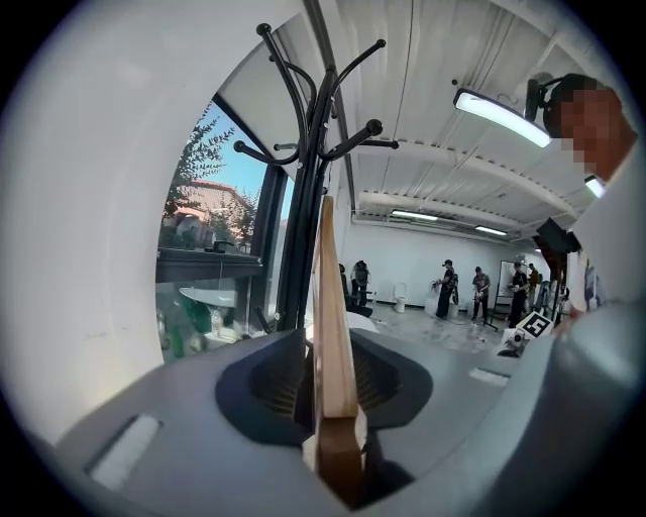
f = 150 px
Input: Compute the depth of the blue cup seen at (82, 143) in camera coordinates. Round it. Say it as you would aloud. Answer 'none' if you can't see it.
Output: none
